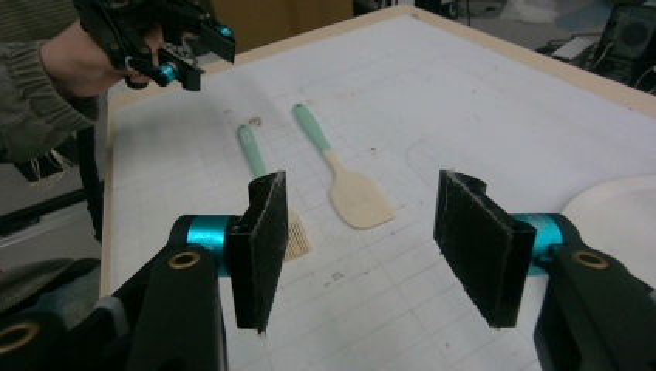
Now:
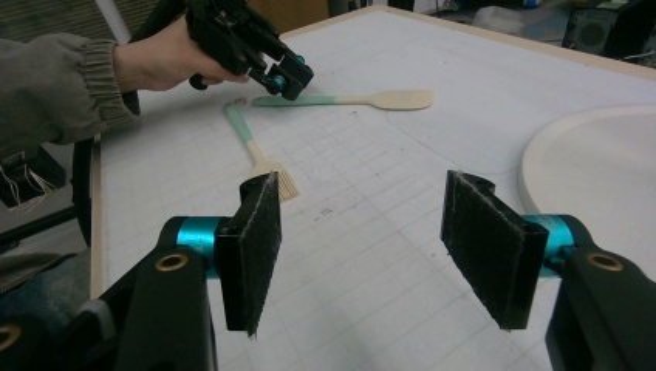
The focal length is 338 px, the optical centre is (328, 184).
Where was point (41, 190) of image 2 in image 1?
[59, 167]
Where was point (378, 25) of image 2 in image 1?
[403, 35]
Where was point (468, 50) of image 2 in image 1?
[499, 77]
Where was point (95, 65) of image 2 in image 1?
moved
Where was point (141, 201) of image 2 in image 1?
[150, 240]
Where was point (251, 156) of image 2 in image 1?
hidden
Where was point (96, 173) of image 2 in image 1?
[107, 199]
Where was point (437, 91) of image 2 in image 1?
[462, 130]
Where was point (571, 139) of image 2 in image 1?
[608, 215]
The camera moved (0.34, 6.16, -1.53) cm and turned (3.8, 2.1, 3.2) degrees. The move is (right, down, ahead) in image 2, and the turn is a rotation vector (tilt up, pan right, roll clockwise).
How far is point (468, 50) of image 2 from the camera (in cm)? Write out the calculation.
In image 1: (499, 77)
Lens distortion: small
Without the rotation = (499, 77) rotated by (-3.8, -2.1, -3.2) degrees = (475, 94)
Parallax in y = 94 - 50 = 44 px
Pixels from centre = 94 - 184 = -90 px
Depth = (focal length * move down - pixels from centre * move ahead) / parallax = (338 * 6.16 - (-90) * (-1.53)) / 44 = (2082.08 - 137.7) / 44 = 1944.38 / 44 = 44.2 cm
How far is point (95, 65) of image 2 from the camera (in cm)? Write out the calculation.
In image 1: it moved, so can't triangulate
Estimated depth ~ 33.9 cm
